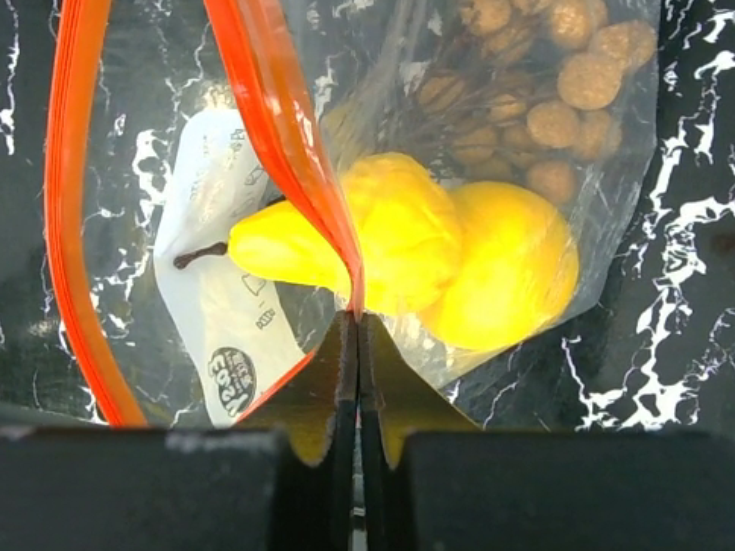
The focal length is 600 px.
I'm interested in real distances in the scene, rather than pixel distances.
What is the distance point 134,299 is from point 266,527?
367 millimetres

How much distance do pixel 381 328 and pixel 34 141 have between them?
1.013 ft

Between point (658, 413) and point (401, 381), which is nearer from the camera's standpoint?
point (401, 381)

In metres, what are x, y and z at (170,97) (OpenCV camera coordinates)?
(-0.112, -0.101, 0.332)

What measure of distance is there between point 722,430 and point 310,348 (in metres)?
0.255

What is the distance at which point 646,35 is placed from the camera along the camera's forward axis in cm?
29.6

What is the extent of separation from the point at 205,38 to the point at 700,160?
0.908ft

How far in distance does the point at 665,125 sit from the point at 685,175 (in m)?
0.030

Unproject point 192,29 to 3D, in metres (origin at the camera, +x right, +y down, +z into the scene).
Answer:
(-0.096, -0.135, 0.320)

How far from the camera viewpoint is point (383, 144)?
12.35 inches

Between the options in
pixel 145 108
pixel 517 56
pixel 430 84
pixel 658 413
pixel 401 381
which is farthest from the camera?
pixel 658 413

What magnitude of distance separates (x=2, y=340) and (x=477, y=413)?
315 millimetres

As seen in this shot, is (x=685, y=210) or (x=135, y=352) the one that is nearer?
(x=685, y=210)

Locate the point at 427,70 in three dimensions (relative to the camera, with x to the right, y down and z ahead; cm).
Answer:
(3.1, -10.8, 30.8)

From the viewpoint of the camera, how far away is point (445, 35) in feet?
0.989

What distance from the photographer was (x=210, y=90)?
12.94 inches

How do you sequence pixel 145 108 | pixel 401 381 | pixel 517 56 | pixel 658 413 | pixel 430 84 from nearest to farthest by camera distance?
pixel 401 381
pixel 517 56
pixel 430 84
pixel 145 108
pixel 658 413

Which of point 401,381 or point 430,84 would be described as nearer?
point 401,381

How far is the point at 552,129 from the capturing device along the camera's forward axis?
290mm

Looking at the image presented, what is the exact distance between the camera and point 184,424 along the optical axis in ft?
1.308

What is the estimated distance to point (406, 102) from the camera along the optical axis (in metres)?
0.313

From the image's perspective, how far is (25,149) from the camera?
0.350 meters

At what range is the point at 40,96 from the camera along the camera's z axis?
339 mm
